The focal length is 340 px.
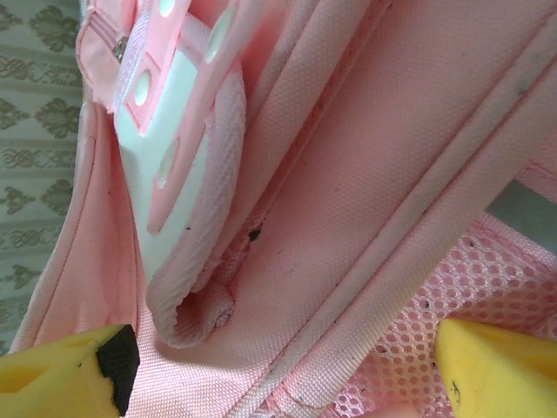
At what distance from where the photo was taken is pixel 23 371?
0.070 meters

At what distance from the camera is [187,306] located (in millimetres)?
92

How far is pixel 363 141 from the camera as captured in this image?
0.270 feet

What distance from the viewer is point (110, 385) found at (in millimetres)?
80

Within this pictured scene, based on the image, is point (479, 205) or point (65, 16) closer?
point (479, 205)

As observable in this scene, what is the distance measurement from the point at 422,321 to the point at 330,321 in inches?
1.02

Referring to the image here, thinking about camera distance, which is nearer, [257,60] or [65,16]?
[257,60]

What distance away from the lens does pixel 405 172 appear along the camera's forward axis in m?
0.078

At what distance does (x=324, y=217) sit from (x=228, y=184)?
2.6cm

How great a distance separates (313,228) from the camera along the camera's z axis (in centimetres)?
8.8

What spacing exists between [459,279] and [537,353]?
0.068 ft

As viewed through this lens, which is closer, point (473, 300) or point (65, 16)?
point (473, 300)

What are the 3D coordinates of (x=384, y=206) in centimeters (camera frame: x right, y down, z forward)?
(2.4, 0.0, 8.0)

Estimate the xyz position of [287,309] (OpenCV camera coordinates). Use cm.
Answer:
(0.2, 2.6, 8.8)

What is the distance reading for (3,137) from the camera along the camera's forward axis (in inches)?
21.13

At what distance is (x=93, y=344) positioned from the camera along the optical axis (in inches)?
3.04

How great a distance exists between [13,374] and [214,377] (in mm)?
47
